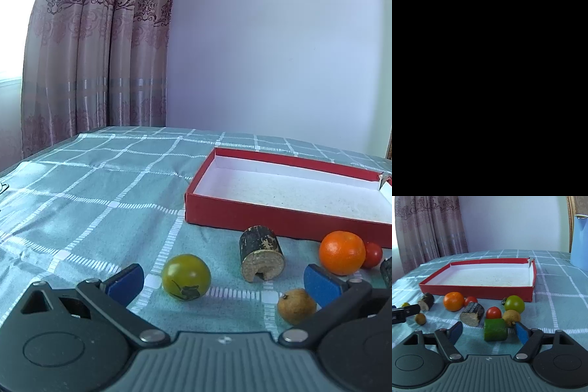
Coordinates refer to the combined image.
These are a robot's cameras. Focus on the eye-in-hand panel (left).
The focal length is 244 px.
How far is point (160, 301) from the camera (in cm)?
15.6
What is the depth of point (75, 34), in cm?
59.9
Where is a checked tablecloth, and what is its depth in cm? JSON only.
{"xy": [68, 183], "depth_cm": 30.5}
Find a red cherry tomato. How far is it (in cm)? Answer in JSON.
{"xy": [372, 255], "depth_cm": 19.3}
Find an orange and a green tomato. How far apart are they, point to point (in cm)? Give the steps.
Orange: pixel (341, 252), depth ~ 18.5 cm
Green tomato: pixel (186, 281), depth ~ 15.0 cm
Difference across the image ~ 12.3 cm
Depth difference = 18.5 - 15.0 = 3.5 cm
Total distance = sqrt(difference across the image**2 + depth difference**2) = sqrt(12.3**2 + 3.5**2) = 12.8 cm
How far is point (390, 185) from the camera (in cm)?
35.3
